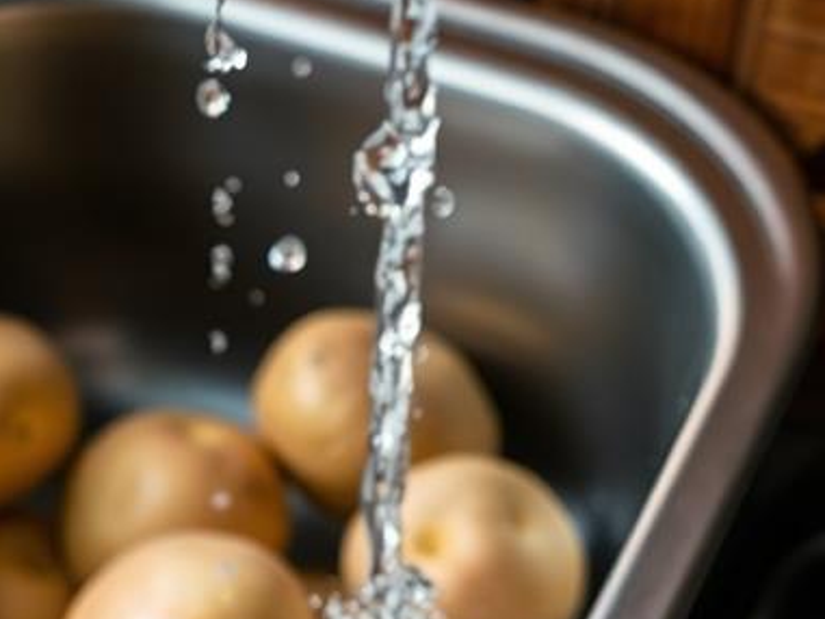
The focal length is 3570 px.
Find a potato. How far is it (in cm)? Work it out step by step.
Position in the image: (341, 403)
Opposite edges: (252, 397), (494, 410)
Size in the image = sqrt((494 - 252)^2 + (410 - 397)^2) = 242 px
Real size ≈ 7.0 cm
Distance = focal length * real size / size in the image = 3570 * 7.0 / 242 = 103.3 cm
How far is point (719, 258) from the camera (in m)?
0.981
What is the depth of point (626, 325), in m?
1.032
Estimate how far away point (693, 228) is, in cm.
99.2
